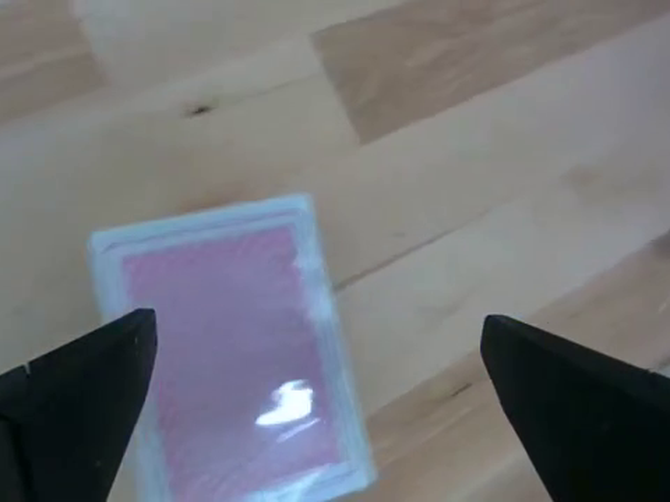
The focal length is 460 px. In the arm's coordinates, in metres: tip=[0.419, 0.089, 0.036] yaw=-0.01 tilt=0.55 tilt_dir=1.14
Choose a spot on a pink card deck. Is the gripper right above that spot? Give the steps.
Pink card deck: at (231, 354)
Going straight down, the gripper lands at: (275, 326)
Offset right in the picture ≈ -0.015 m
Offset up in the picture ≈ -0.010 m
Picture right, in the arm's axes = (cos(yaw), sin(yaw)) = (cos(-0.01), sin(-0.01)) = (1.000, -0.010)
Picture up, in the arm's axes = (-sin(yaw), cos(yaw)) = (0.010, 1.000)
Move = offset right · picture right + offset up · picture up = -0.015 · (1.000, -0.010) + (-0.010) · (0.010, 1.000) = (-0.015, -0.010) m
Target = tip + move = (0.419, 0.089) + (-0.015, -0.010) = (0.404, 0.079) m
Length of the move = √((-0.015)² + (-0.010)²) = 0.018 m
Lined up (within 0.02 m)? 0.018 < 0.02, so yes
